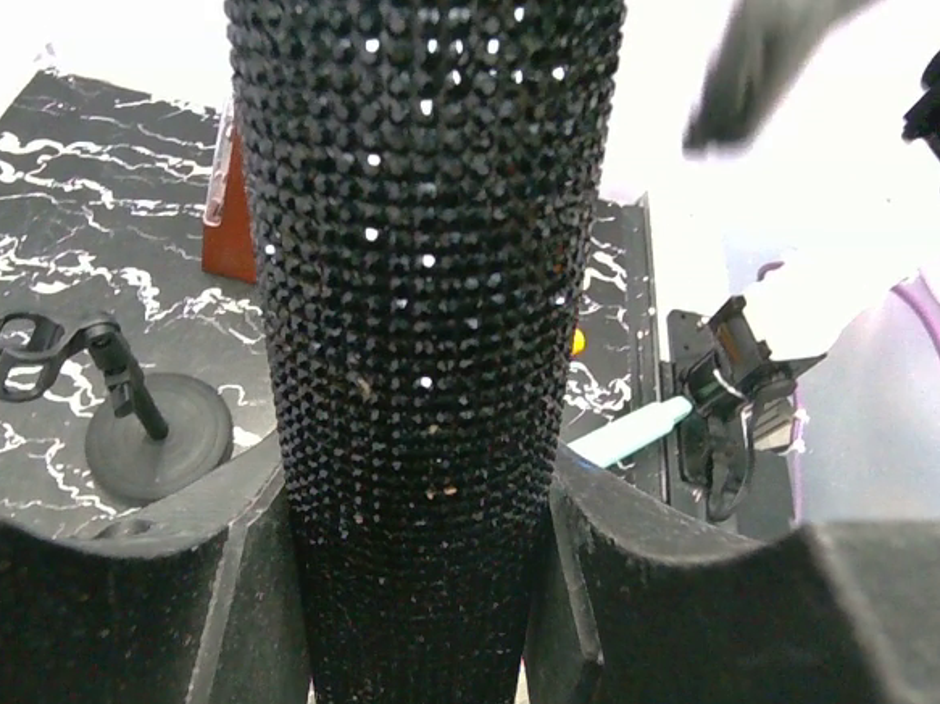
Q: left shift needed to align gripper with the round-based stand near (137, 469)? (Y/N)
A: Y
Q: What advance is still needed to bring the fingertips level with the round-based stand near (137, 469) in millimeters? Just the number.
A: 153
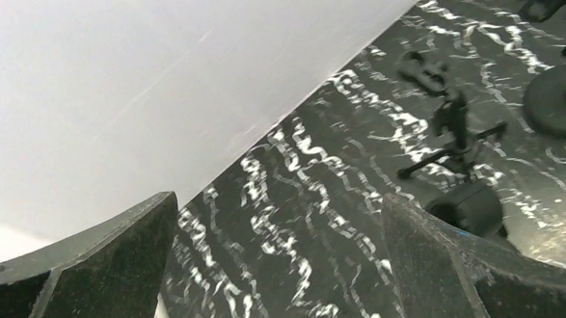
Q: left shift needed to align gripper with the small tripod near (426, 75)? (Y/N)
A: N
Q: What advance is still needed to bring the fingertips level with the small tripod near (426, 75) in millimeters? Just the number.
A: 225
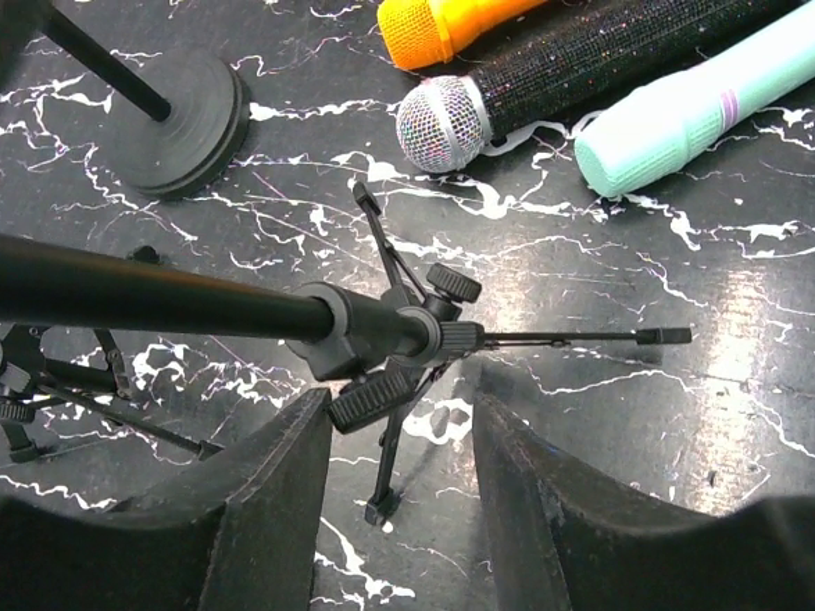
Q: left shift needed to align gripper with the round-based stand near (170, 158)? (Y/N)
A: Y
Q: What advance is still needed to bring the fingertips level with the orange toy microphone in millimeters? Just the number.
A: 253
